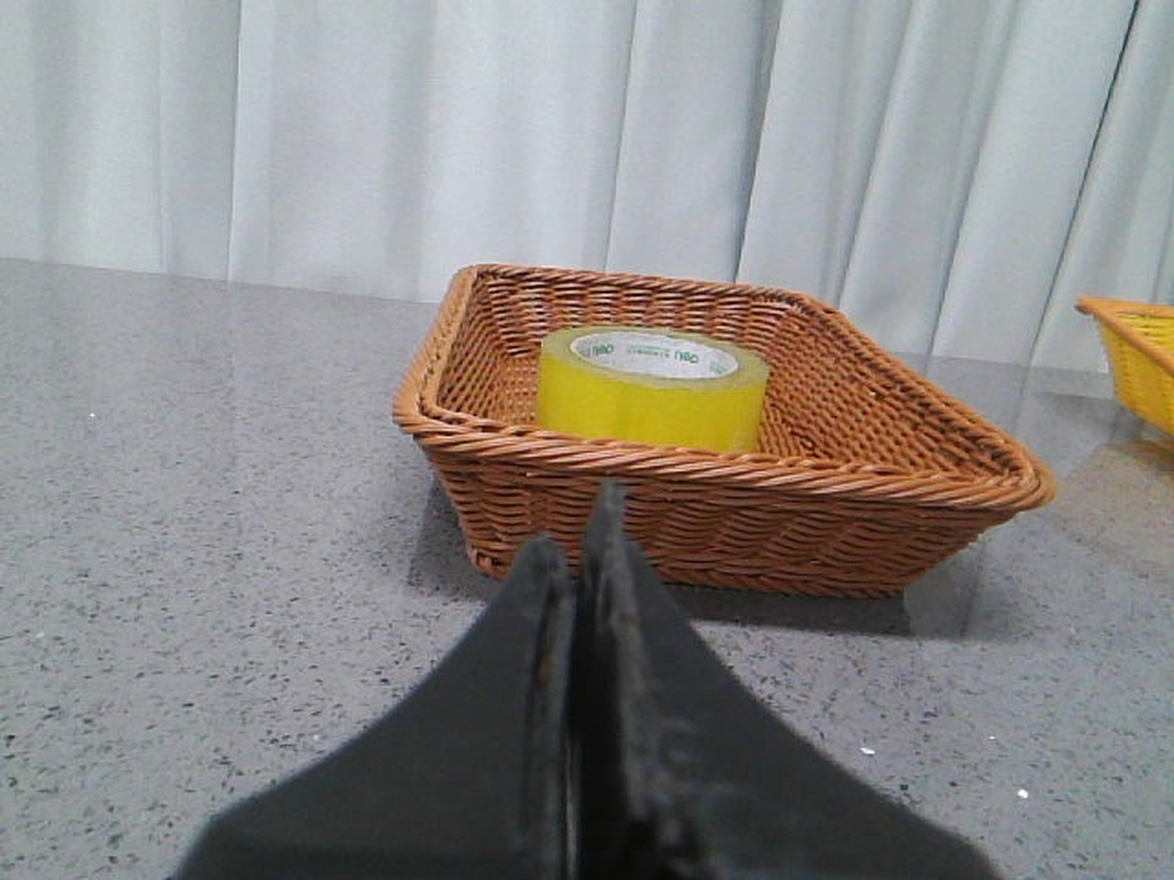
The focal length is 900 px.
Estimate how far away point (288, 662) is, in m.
0.28
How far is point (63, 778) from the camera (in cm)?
22.5
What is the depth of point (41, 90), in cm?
71.7
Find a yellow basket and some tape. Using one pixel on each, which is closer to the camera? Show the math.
Yellow basket: pixel (1140, 385), depth ≈ 61.1 cm
Tape: pixel (620, 384), depth ≈ 38.7 cm
Depths: 38.7 < 61.1
Answer: tape
